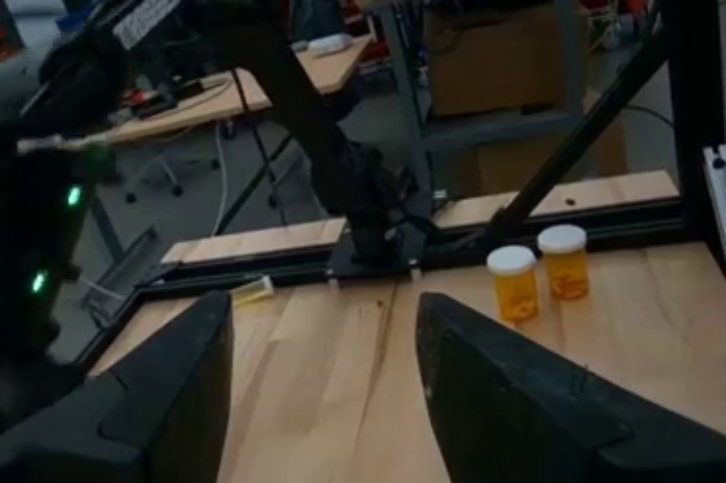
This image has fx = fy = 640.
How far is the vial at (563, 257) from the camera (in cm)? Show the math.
Real size ≈ 7.7 cm
Edge pixels: (561, 225), (566, 299)
Apparent size = √((566 - 561)² + (299 - 225)²) = 74 px
Depth = focal length · real size / apparent size = 640 · 7.7 / 74 = 66.6 cm
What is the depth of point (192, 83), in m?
2.885
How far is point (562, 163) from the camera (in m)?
0.687
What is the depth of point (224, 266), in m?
0.949
